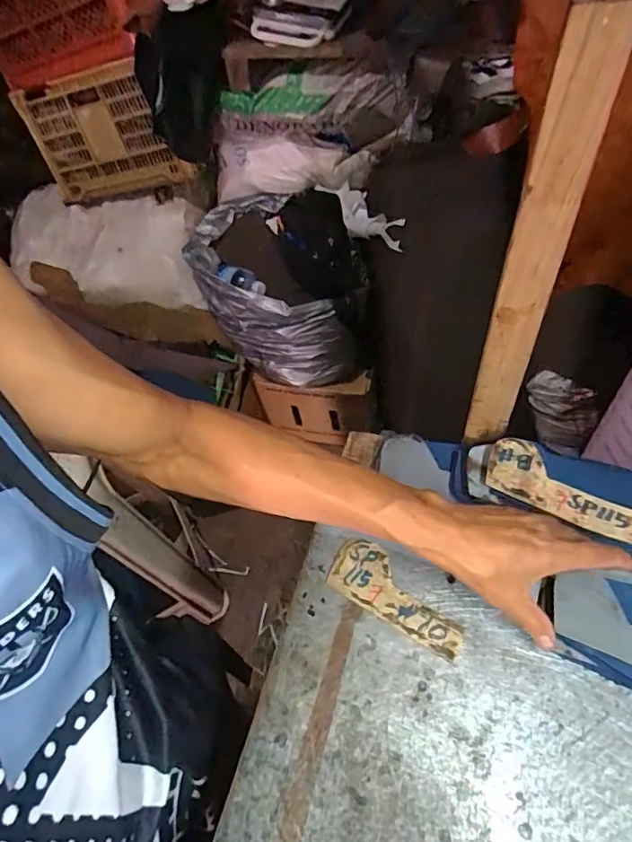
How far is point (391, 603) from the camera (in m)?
0.466
